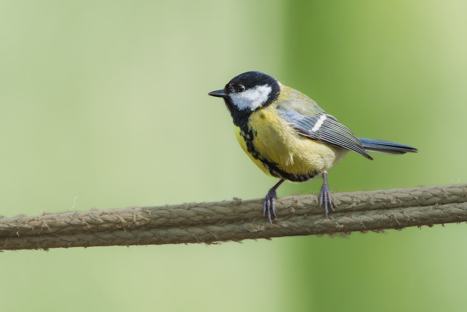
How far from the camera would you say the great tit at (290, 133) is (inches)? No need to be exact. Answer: 16 in.
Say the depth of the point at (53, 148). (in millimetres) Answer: 513 mm.
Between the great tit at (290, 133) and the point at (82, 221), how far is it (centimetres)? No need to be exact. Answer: 14 cm.
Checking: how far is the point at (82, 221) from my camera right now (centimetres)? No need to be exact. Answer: 33 cm.
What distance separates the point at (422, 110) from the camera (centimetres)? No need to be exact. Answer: 54 cm.
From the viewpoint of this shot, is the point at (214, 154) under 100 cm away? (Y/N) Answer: Y.
